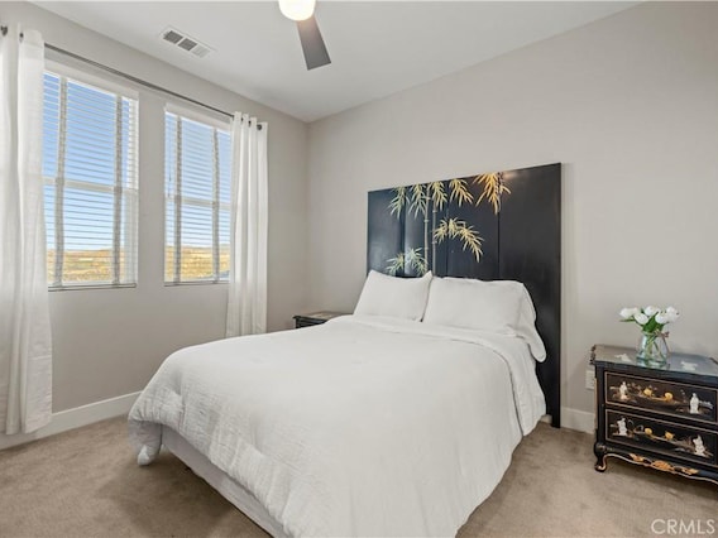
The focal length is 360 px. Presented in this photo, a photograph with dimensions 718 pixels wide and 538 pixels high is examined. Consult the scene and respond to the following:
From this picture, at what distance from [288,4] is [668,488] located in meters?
3.10

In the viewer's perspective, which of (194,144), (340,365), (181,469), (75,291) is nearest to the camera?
(340,365)

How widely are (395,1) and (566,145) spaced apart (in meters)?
1.54

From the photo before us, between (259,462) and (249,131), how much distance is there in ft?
10.3

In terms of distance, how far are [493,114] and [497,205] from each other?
76cm

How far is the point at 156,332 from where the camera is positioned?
9.81 ft

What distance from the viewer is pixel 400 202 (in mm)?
3464

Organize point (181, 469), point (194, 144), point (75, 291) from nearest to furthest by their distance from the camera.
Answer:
1. point (181, 469)
2. point (75, 291)
3. point (194, 144)

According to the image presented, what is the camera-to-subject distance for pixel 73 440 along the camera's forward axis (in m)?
2.34

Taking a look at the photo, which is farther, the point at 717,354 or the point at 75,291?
the point at 75,291

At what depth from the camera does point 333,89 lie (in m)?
3.51

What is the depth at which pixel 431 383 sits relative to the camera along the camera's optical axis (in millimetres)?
1532

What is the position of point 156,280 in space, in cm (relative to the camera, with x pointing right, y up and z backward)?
(-168, -10, -297)

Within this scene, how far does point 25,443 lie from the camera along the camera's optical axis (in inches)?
89.3

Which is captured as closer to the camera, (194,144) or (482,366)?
(482,366)

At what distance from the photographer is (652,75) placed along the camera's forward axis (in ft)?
7.68

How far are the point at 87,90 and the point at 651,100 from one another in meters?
3.84

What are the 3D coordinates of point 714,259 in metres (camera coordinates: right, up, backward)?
(2.05, 0.05, -2.15)

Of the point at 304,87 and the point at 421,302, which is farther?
the point at 304,87

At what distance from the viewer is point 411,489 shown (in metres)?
1.18

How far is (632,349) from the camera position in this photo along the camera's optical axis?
92.5 inches

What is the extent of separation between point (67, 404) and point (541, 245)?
11.6 ft

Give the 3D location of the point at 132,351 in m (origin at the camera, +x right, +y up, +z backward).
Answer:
(-1.80, -0.66, -2.85)
